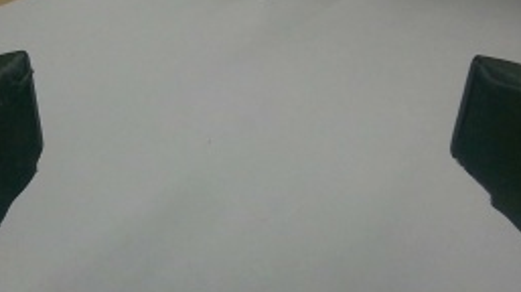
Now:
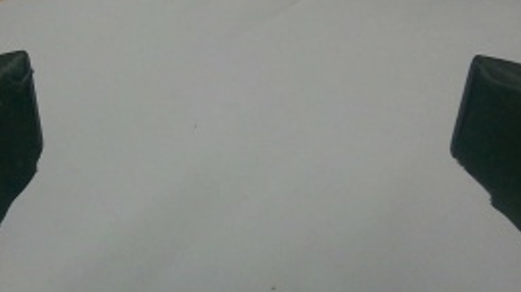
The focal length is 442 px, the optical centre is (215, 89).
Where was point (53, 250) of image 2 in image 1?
[58, 271]
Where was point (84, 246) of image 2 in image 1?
[90, 268]
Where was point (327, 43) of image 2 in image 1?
[343, 61]
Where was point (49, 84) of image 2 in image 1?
[55, 92]
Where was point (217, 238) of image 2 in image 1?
[233, 264]
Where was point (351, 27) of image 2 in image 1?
[368, 45]
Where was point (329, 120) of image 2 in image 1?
[348, 142]
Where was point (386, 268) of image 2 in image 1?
out of view
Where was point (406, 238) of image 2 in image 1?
[434, 272]
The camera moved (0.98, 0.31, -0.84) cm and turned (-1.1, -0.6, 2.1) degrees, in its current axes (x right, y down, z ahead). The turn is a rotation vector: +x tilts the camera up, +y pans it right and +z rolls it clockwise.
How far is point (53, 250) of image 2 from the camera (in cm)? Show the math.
Same point in image 1: (58, 271)
Lens distortion: small
Without the rotation = (58, 271) rotated by (1.1, 0.6, -2.1) degrees = (71, 266)
Disparity in x = 71 - 53 = 18 px
Pixels from centre = 71 - 215 = -144 px
Depth = (focal length × move right - pixels from centre × move ahead) / disparity = (442 × 0.98 - (-144) × (-0.84)) / 18 = (433.16 - 120.96) / 18 = 312.2 / 18 = 17.3 cm
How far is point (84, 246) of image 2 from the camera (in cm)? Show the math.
Same point in image 1: (90, 268)
Lens distortion: small
Without the rotation = (90, 268) rotated by (1.1, 0.6, -2.1) degrees = (102, 262)
Disparity in x = 102 - 84 = 18 px
Pixels from centre = 102 - 215 = -113 px
Depth = (focal length × move right - pixels from centre × move ahead) / disparity = (442 × 0.98 - (-113) × (-0.84)) / 18 = (433.16 - 94.92) / 18 = 338.24 / 18 = 18.8 cm
